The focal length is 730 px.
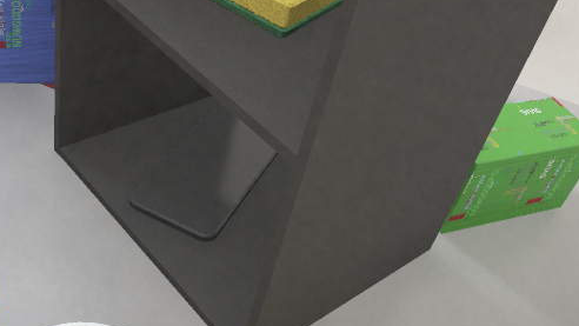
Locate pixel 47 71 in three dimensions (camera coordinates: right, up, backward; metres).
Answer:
(-0.220, 0.084, -0.648)

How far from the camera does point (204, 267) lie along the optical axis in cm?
52.5

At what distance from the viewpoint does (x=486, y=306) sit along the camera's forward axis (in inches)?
22.44

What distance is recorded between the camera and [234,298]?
1.673 ft

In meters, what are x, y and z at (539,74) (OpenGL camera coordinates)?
(0.915, 0.324, -2.749)

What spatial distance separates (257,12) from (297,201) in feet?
0.445

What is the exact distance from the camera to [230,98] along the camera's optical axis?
0.393 m

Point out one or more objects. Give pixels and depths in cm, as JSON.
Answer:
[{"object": "box", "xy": [524, 165], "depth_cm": 60.3}, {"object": "phone", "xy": [205, 175], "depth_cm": 58.7}]

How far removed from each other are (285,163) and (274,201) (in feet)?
0.171

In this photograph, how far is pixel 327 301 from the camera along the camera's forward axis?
0.511 m

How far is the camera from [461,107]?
1.508ft

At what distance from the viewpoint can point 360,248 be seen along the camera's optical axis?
49.1 cm

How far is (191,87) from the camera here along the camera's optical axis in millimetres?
657
